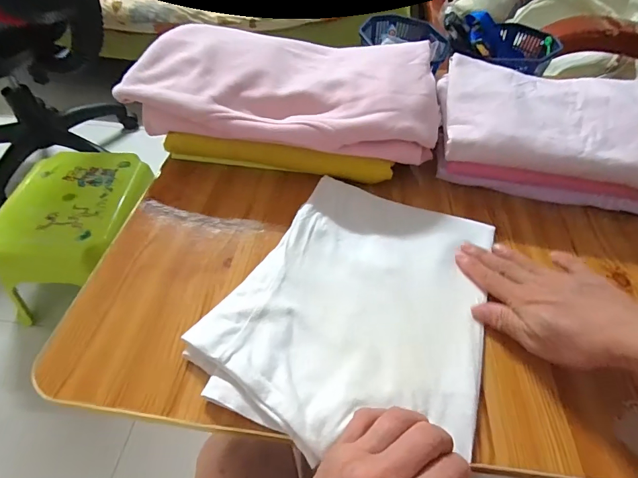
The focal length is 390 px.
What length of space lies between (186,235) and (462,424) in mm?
298

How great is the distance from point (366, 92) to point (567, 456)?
0.372 metres

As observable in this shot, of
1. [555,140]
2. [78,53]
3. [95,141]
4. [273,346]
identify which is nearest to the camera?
[273,346]

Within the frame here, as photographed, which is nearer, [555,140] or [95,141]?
[555,140]

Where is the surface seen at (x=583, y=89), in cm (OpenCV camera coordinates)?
(31.8, -17.9, 46.3)

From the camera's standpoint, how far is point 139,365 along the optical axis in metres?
0.300

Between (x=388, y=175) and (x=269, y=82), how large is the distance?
174 mm

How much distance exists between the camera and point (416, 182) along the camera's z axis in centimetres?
47.1

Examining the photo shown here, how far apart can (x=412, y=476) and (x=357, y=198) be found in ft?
0.889

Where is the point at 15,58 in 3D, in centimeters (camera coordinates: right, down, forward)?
(-79.8, -47.4, 101.6)

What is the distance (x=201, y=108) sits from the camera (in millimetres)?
411

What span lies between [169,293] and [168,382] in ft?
0.278

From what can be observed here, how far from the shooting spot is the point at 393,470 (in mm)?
216

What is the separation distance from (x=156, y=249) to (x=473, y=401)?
1.018 feet

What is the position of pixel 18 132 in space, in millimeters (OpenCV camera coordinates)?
(-871, -309, 1120)

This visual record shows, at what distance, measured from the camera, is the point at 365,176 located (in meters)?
0.440

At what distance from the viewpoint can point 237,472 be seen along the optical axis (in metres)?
0.413

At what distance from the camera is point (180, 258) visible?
14.78 inches

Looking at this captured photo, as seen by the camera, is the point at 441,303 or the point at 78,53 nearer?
the point at 441,303

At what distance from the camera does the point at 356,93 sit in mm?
428

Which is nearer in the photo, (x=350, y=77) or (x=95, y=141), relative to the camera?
(x=350, y=77)

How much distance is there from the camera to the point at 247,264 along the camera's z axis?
375mm

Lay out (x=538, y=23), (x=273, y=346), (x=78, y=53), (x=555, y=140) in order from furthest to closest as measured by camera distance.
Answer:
(x=78, y=53), (x=538, y=23), (x=555, y=140), (x=273, y=346)
